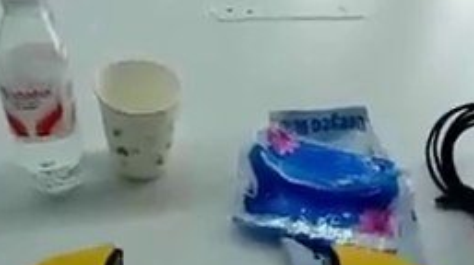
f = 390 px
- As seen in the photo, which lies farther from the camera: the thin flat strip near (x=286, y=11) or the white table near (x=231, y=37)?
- Probably the thin flat strip.
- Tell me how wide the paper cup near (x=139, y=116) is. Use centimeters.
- Approximately 5.2 cm.
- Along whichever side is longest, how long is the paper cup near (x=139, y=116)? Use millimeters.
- It's 101 mm long.
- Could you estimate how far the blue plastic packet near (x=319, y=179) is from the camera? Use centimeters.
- Around 30.6 cm.
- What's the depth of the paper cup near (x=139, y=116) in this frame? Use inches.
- 10.4 in or so.
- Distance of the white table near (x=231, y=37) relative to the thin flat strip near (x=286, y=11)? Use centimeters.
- Approximately 15.8 cm.
